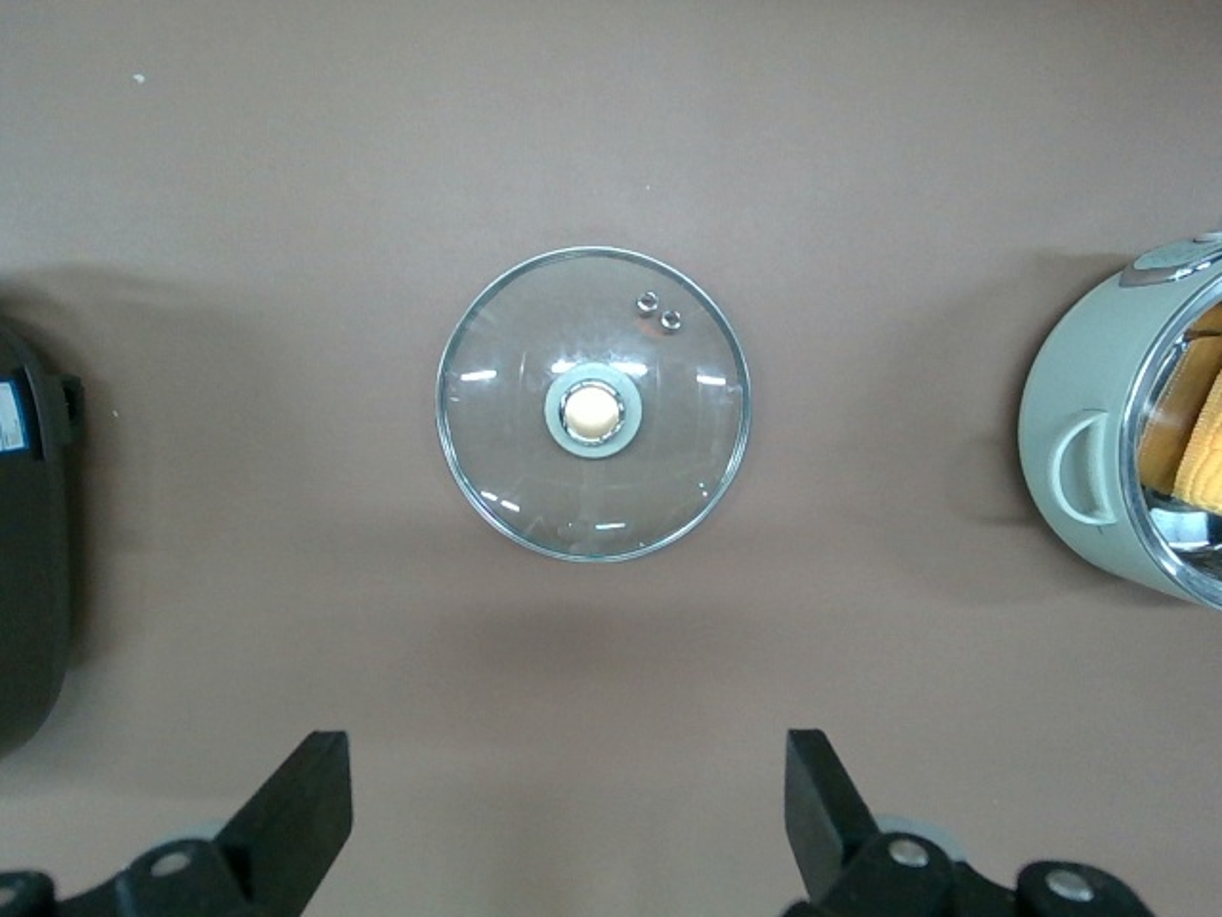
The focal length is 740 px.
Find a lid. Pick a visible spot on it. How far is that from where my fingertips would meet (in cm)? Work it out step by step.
Where the fingertips would meet: at (570, 746), depth: about 16.4 cm
Lid: at (596, 390), depth: about 51.2 cm
Ahead = object depth - fingertip depth = 51.2 - 16.4 = 34.8 cm
Right of the fingertips: about -0.4 cm
Down from the fingertips: about -11.5 cm
Distance = sqrt(ahead^2 + right^2 + down^2) = sqrt(34.8^2 + (-0.4)^2 + (-11.5)^2) = 36.7 cm
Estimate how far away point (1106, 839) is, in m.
0.62
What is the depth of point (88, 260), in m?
0.55
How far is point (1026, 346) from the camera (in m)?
0.56
